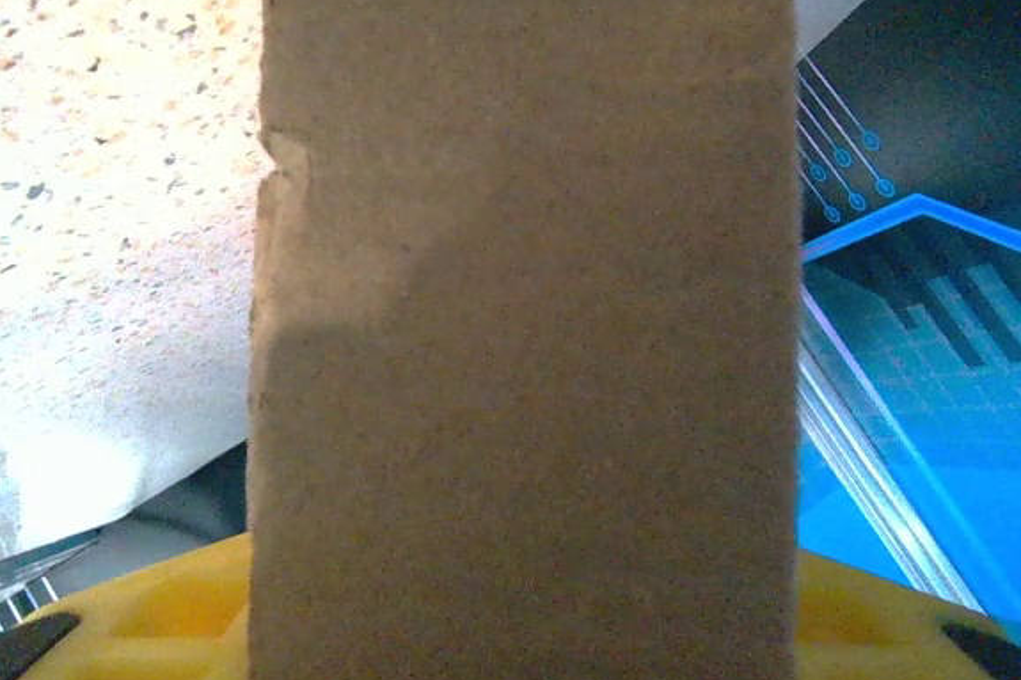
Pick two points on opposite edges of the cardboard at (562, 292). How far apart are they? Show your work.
True size ≈ 4.0 cm
Edge pixels: (256, 292), (794, 292)
Apparent size = 794 - 256 = 538 px
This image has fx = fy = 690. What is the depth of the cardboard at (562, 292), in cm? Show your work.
Distance from the camera = focal length × true size / apparent size = 690 × 4.0 / 538 = 5.1 cm
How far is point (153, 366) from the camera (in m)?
0.274
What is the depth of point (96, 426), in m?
0.305
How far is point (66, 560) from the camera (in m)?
0.682
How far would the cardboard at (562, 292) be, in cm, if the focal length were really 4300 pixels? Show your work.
Distance from the camera = focal length × true size / apparent size = 4300 × 4.0 / 538 = 32.0 cm
